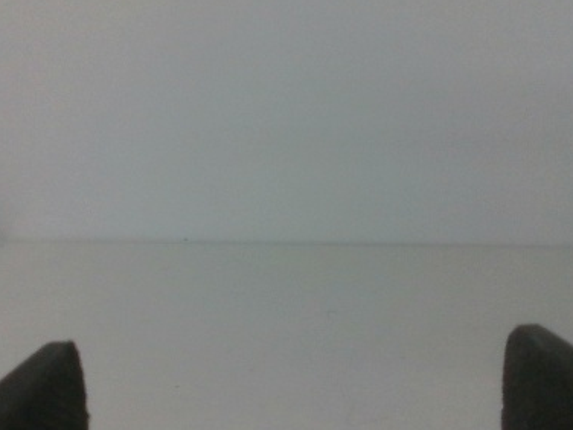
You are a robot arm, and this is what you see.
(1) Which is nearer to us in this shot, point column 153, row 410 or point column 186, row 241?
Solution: Point column 153, row 410
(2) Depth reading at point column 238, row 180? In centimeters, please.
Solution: ~64.5 centimetres
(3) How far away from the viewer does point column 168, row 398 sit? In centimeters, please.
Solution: ~46.5 centimetres
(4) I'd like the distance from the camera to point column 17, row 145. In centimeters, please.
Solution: ~62.4 centimetres
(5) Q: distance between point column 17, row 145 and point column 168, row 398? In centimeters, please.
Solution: ~29.4 centimetres
